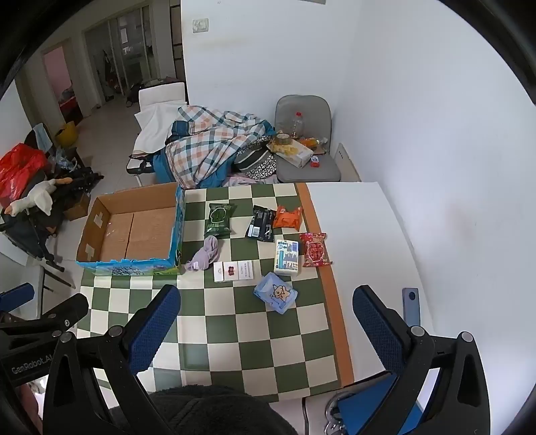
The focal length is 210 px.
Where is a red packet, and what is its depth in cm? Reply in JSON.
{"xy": [314, 254], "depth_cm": 59.2}
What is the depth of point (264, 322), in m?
0.500
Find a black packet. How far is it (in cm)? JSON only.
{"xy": [262, 223], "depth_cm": 63.8}
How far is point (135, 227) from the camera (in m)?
0.606
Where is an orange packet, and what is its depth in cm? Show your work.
Position in the image: (288, 218)
Endpoints: (275, 215), (302, 219)
Apparent size = √((302 - 275)² + (219 - 215)²) = 27 px
True size ≈ 8.6 cm
Depth = focal length × true size / apparent size = 210 × 8.6 / 27 = 66.9 cm
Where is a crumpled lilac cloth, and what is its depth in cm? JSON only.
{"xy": [206, 258], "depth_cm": 54.6}
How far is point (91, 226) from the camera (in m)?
0.512
